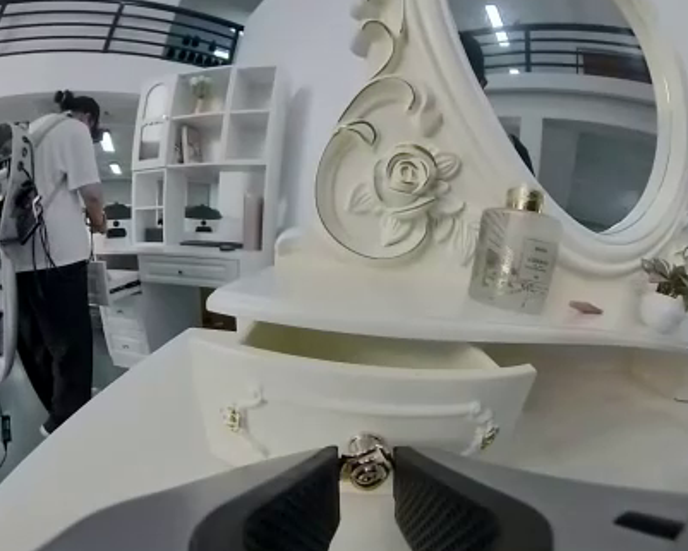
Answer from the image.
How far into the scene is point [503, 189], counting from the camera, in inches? About 9.3 inches.
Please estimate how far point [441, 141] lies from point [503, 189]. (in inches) Straight line: 3.1 inches.
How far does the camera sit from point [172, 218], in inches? 63.5 inches or so.
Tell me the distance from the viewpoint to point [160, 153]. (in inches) 57.1 inches or so.
